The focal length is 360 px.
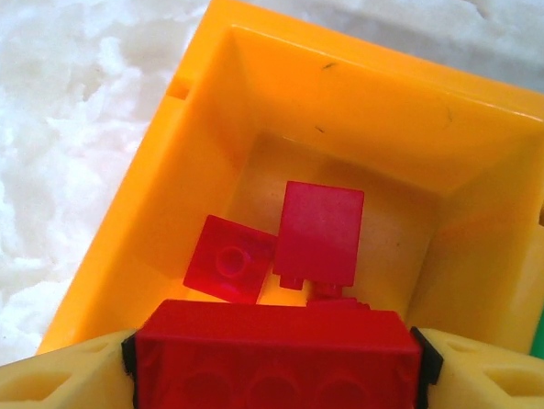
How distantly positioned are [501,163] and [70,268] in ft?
0.643

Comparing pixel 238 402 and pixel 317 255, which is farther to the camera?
pixel 317 255

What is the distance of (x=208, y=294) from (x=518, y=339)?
0.110 metres

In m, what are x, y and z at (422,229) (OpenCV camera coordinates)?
(0.072, 0.012, 0.170)

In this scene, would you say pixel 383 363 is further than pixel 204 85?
No

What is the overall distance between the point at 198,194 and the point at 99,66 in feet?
0.395

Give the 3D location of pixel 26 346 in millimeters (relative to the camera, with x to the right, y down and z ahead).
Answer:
(-121, 70, 176)

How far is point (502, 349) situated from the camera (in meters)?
0.075

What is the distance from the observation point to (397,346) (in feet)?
0.251

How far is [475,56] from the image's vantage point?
19.0 cm

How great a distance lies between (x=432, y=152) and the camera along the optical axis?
0.451ft

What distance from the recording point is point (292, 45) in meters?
0.113

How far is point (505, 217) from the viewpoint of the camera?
0.104 metres

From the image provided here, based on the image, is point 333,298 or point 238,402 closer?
point 238,402

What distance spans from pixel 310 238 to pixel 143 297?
6.5 centimetres

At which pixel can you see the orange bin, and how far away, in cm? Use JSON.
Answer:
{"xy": [203, 133], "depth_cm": 12.6}

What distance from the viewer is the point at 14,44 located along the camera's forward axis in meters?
0.214

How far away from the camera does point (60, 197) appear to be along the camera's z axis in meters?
0.191
